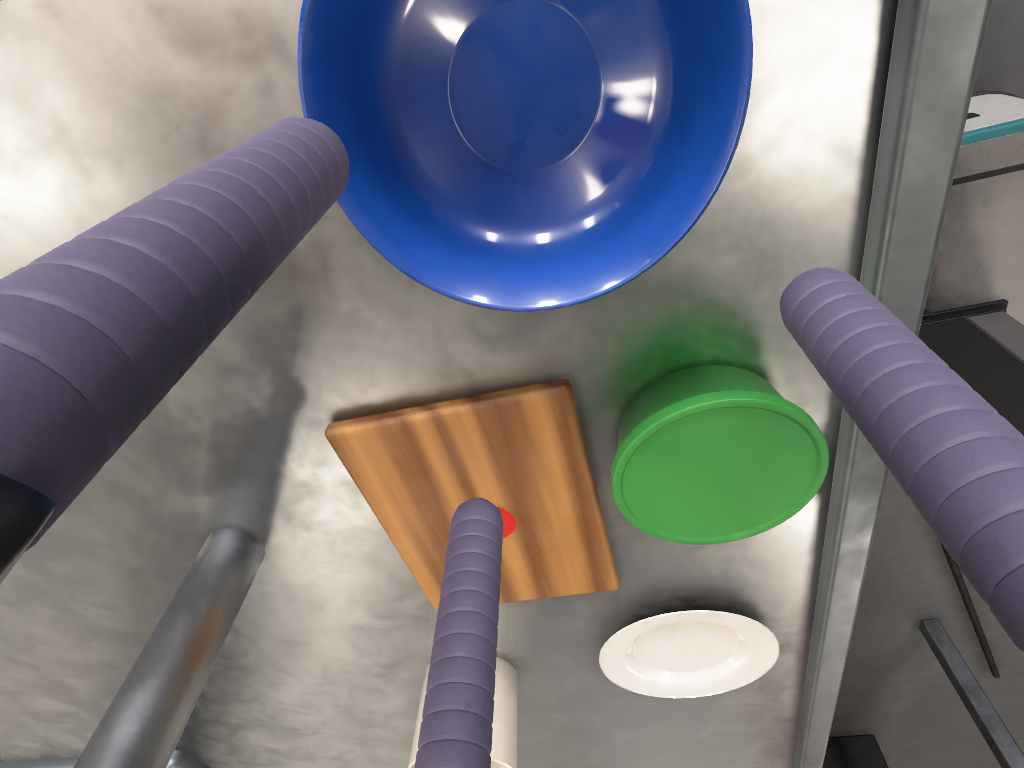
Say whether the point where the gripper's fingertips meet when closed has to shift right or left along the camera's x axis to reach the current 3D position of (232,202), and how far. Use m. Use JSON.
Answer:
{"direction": "left", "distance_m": 0.043}

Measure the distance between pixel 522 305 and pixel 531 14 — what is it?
0.13 metres

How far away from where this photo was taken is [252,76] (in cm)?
25.8

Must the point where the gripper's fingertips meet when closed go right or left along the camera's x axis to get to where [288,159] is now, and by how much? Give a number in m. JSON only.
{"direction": "left", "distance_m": 0.042}

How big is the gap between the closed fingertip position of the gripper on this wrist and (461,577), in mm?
68

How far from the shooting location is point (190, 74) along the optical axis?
0.26 meters

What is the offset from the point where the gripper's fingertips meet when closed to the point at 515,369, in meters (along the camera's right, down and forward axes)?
(-0.004, 0.001, 0.217)

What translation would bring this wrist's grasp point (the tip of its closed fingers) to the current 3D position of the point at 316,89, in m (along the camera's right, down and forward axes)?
(-0.082, -0.103, 0.066)

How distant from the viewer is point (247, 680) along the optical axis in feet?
2.13

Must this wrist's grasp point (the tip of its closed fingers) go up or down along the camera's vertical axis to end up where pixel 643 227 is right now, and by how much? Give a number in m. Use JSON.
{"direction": "up", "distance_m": 0.062}

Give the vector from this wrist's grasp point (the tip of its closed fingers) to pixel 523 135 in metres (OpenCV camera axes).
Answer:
(-0.001, -0.112, 0.123)

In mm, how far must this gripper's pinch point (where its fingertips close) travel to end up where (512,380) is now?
223

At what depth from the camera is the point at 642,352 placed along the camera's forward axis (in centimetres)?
34.6

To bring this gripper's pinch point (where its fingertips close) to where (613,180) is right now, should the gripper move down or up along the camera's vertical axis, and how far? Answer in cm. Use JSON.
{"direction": "up", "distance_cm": 9.0}

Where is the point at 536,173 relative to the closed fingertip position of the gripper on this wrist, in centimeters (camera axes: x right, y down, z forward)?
(0.6, -9.7, 13.3)

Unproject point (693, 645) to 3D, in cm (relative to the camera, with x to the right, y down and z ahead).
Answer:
(18.9, 27.2, 55.6)

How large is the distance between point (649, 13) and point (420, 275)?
146 millimetres

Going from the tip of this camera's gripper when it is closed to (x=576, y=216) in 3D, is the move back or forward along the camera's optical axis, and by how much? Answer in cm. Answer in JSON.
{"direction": "forward", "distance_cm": 13.3}

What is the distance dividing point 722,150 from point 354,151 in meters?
0.15

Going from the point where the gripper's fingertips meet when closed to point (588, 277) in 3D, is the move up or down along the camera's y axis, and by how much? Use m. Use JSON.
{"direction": "up", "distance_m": 0.040}
